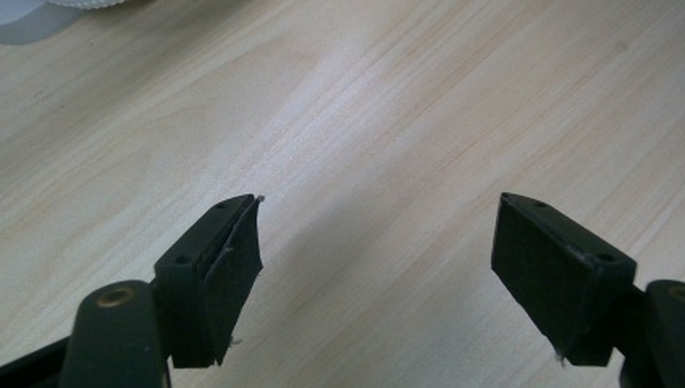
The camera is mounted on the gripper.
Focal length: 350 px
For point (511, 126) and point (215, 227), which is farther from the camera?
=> point (511, 126)
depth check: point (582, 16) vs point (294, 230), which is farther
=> point (582, 16)
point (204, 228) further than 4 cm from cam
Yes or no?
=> yes
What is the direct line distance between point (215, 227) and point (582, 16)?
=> 19.4 cm
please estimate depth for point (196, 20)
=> 15.6 cm
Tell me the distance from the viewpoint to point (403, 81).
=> 15.7 cm
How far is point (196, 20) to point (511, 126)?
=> 14.9 cm
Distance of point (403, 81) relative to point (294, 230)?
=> 8.1 cm
